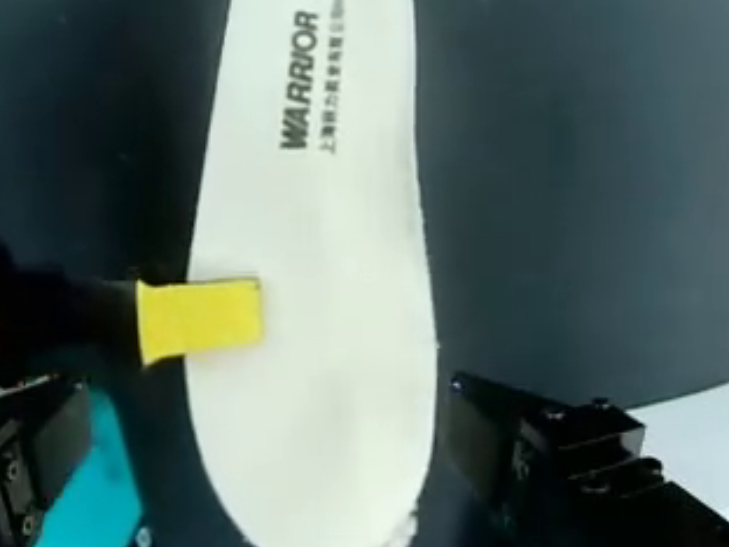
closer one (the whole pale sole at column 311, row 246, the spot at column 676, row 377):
The whole pale sole at column 311, row 246
